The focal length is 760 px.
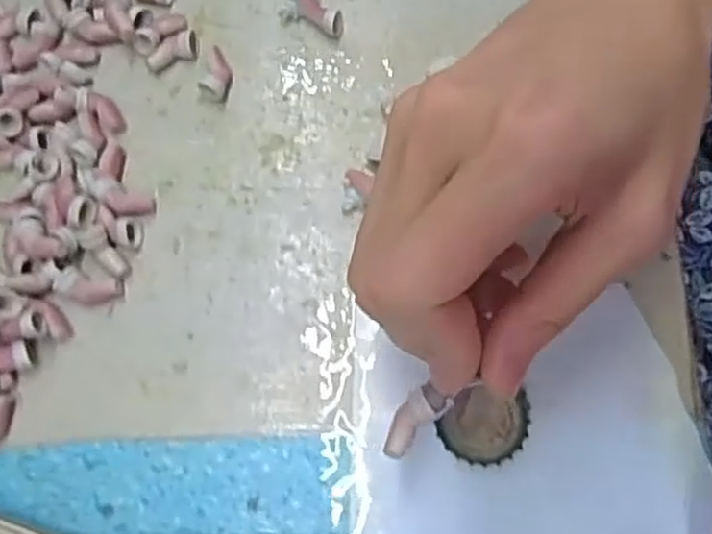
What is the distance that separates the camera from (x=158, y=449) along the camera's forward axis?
0.235m

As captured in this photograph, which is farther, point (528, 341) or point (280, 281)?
point (280, 281)

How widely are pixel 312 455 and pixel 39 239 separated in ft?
0.368

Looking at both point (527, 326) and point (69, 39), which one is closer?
point (527, 326)

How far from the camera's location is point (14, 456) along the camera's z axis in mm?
236

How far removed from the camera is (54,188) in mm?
256

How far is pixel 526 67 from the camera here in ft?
0.564

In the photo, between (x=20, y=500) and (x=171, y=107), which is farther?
(x=171, y=107)

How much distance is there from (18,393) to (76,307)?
32 mm

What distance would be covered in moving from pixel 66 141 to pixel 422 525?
0.569 feet

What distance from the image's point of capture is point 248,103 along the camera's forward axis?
10.78 inches

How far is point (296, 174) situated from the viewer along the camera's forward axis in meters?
0.264

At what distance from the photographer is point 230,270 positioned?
25.5 centimetres

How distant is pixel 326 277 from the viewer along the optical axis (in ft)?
0.829

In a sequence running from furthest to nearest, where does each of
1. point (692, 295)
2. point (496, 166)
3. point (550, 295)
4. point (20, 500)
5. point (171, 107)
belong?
point (692, 295)
point (171, 107)
point (20, 500)
point (550, 295)
point (496, 166)

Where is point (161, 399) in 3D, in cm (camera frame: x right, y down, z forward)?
(-6.2, 4.2, 24.1)

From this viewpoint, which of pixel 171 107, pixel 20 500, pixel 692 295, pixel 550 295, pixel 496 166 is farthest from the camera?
pixel 692 295

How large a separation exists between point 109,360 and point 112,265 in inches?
1.23

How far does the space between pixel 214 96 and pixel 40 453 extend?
133 mm

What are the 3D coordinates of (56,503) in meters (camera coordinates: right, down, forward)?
(-0.091, 0.072, 0.230)

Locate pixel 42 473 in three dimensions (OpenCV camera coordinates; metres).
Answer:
(-0.096, 0.064, 0.233)

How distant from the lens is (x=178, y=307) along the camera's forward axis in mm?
251

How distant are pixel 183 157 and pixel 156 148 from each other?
11mm
